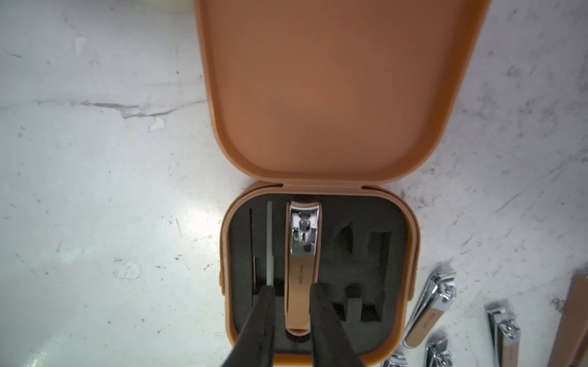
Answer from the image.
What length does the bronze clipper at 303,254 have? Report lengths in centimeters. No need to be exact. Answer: 8 centimeters.
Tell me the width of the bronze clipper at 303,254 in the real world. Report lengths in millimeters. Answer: 17 millimeters.
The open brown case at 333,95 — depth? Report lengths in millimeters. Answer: 96 millimeters.
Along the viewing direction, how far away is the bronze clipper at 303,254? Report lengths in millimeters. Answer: 112 millimeters.
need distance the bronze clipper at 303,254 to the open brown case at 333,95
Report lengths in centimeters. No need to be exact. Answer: 8 centimeters.
